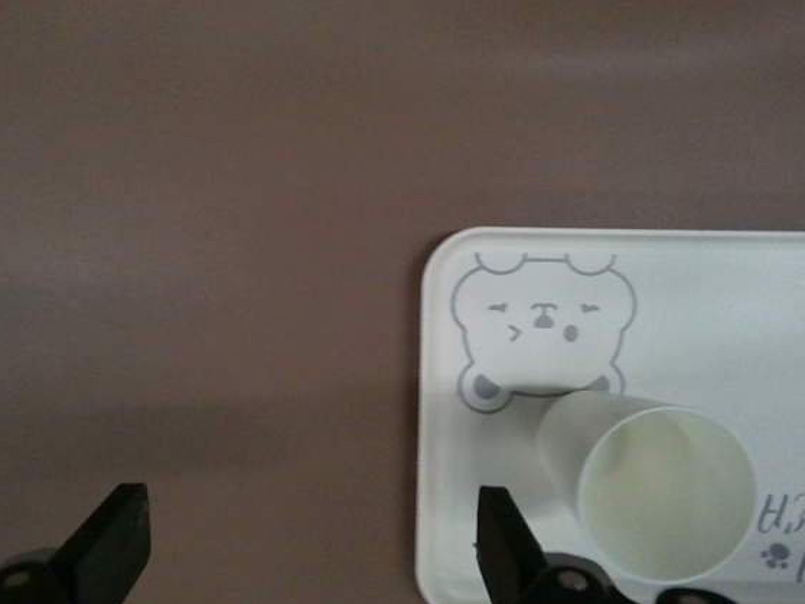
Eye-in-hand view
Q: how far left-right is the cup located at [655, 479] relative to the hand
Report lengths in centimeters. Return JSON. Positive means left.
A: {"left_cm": -18.3}
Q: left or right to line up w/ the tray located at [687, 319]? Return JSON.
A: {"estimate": "right"}
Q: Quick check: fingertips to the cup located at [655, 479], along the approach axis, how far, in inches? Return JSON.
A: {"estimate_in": 5.7}
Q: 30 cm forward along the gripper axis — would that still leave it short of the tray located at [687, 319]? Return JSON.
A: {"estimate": false}
